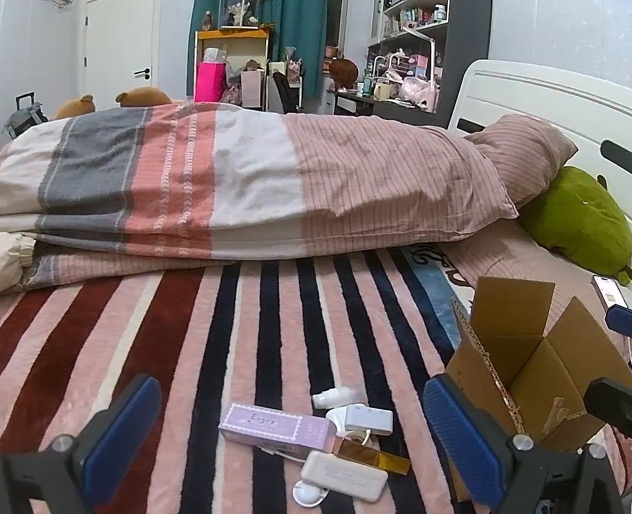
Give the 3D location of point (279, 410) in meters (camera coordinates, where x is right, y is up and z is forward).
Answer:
(-0.039, -0.171, 0.320)

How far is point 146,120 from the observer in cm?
54.0

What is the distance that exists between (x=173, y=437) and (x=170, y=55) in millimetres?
3139

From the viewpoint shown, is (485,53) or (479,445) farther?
(485,53)

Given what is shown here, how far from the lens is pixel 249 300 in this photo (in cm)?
48.4

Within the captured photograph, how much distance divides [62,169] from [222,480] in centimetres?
59.6

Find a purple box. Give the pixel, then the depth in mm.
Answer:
(277, 427), 268 mm

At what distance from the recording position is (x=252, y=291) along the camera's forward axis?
0.505m

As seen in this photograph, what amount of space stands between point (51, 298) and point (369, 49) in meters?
2.992

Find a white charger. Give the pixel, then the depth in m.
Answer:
(366, 419), 0.298 m

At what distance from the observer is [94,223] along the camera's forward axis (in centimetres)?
44.1

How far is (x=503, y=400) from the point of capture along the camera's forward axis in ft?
0.582

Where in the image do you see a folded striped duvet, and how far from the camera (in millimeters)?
(243, 185), 530 millimeters

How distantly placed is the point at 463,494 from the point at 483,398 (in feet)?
0.395

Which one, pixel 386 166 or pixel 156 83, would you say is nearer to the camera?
pixel 386 166

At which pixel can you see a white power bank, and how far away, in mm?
(344,475), 239 mm

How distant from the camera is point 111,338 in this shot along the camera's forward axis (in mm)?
359

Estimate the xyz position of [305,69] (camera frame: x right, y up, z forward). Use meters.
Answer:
(-0.065, 1.642, 2.388)

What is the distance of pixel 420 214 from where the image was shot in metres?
0.569

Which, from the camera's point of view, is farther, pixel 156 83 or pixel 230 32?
pixel 156 83

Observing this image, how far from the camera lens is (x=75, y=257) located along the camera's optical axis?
0.438m

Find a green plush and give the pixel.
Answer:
(580,220)

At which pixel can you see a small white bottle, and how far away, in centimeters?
(338,395), 33.0 centimeters
